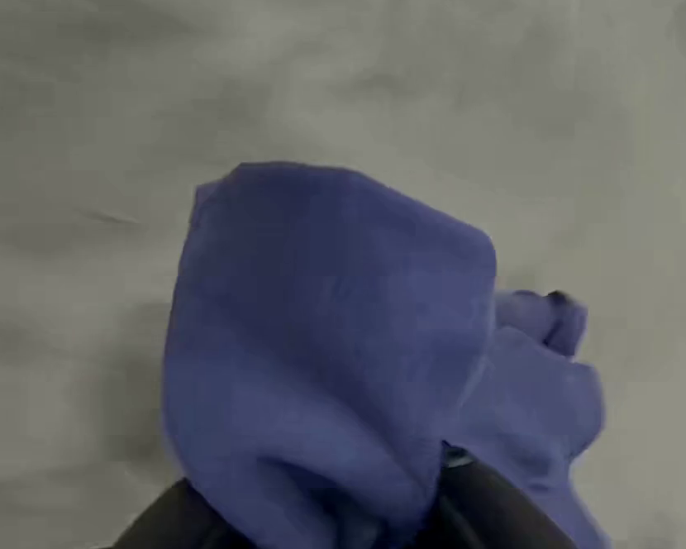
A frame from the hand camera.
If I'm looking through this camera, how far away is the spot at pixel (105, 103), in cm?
About 15.0 centimetres.
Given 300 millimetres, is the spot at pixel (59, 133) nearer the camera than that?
Yes
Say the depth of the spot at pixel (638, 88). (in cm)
The depth is 41.6 centimetres.
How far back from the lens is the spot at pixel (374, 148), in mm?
Roughly 214 millimetres from the viewpoint.
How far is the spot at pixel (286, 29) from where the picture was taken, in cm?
19.4 centimetres from the camera.
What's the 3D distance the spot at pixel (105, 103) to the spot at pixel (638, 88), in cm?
I'd say 50.5 centimetres.
